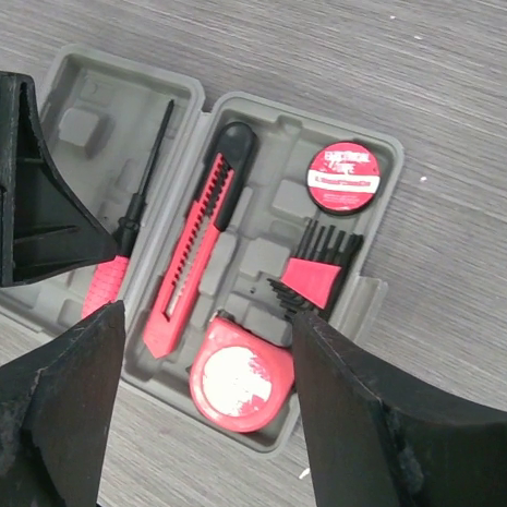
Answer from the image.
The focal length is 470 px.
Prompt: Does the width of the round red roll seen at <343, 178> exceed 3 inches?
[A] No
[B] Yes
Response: A

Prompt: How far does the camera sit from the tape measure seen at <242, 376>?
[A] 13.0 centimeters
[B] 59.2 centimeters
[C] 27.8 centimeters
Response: C

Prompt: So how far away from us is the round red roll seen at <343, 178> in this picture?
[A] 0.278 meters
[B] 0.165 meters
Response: A

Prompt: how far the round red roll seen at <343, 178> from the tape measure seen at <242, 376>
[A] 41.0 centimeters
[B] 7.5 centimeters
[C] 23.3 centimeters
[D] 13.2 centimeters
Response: D

